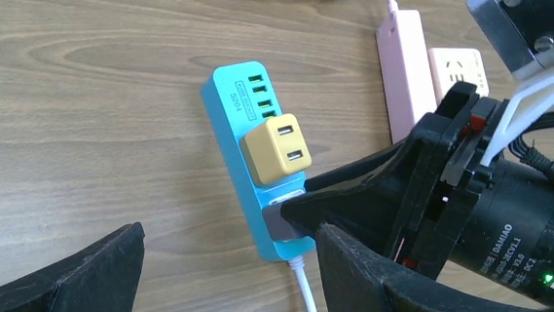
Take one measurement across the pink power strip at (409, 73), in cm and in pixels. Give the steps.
True size ≈ 4.5 cm
Edge pixels: (383, 78), (429, 71)
Apparent size = √((429 − 383)² + (78 − 71)²) = 47 px
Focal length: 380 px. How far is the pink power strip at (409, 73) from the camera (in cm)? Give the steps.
Distance from the camera = focal length × true size / apparent size = 380 × 4.5 / 47 = 36.4 cm
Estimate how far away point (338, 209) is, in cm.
21.5
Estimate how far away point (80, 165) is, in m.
0.27
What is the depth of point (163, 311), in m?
0.27
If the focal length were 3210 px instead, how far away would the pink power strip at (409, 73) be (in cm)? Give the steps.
Distance from the camera = focal length × true size / apparent size = 3210 × 4.5 / 47 = 307.3 cm
